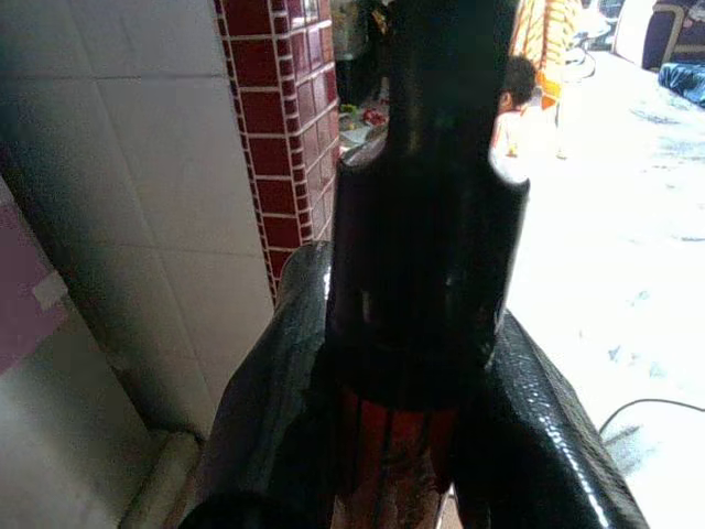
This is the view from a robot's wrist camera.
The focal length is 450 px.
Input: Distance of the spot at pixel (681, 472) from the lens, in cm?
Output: 81.9 centimeters
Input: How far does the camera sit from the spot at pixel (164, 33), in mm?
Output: 444 millimeters
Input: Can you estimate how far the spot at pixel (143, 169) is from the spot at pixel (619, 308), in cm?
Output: 114.9 centimeters
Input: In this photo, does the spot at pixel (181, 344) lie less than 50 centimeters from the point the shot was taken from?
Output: no
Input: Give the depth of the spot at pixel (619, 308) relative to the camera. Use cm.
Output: 116.2 centimeters
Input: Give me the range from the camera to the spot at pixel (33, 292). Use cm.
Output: 53.2 centimeters
